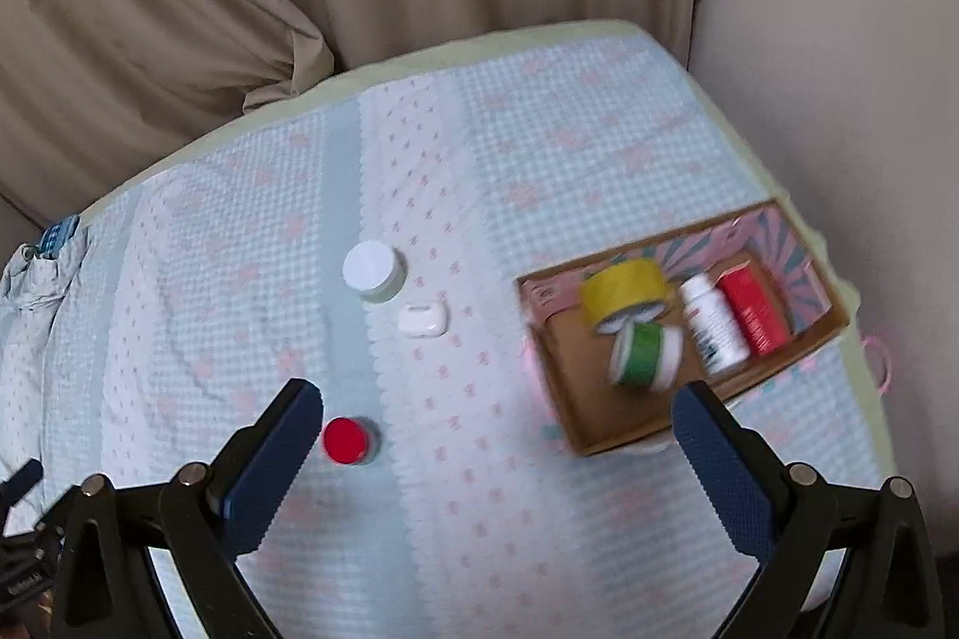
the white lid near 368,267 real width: 2.7 inches
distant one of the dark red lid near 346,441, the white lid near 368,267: The white lid
